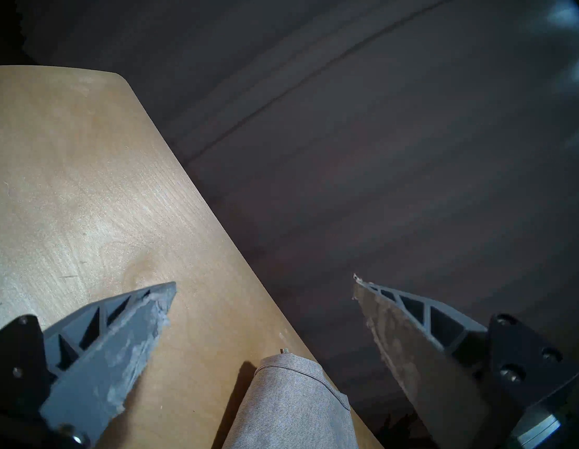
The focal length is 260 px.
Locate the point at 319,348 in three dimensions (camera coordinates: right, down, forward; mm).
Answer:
(142, 570, 1155)

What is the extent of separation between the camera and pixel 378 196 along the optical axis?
87.7 centimetres

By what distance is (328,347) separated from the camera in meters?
1.14

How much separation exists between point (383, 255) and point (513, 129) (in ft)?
2.03

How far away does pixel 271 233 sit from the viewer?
38.74 inches

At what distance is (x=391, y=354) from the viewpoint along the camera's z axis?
85 millimetres

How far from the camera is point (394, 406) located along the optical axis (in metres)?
1.23

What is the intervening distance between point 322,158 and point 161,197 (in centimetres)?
64.3

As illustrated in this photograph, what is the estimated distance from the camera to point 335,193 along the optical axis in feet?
2.93

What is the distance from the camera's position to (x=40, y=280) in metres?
0.15

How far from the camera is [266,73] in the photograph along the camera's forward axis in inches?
30.82

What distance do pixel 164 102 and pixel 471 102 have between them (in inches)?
41.15

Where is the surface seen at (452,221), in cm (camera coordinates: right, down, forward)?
(57.1, -0.8, 86.9)

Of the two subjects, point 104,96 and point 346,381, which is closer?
point 104,96

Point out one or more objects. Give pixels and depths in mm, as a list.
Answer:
- grey pants (287,421): 237 mm

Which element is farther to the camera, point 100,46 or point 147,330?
point 100,46

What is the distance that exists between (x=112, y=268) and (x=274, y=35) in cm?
83.7

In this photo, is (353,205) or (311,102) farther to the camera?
(353,205)
